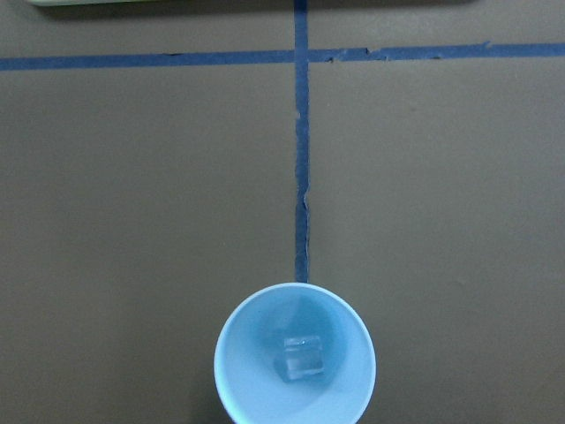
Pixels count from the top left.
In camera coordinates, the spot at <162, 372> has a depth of 27.9 centimeters.
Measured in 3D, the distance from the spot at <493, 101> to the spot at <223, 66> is 19.6 centimeters.
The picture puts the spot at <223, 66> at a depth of 30.2 centimeters.
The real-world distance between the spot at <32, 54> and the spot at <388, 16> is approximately 27.0 centimeters.
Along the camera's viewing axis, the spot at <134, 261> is 28.9 centimeters out.
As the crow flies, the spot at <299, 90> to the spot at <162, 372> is 22.0 centimeters.
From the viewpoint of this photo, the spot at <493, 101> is 29.1 centimeters away.
